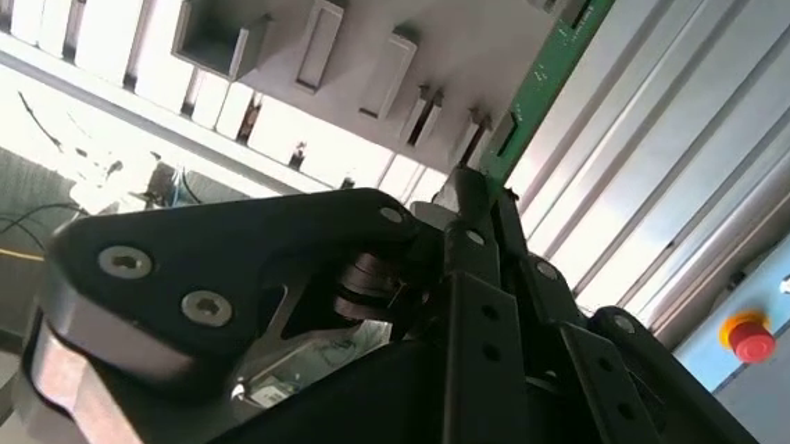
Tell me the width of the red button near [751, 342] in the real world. 3.2 cm.
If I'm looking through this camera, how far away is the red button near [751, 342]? 38.9 cm.
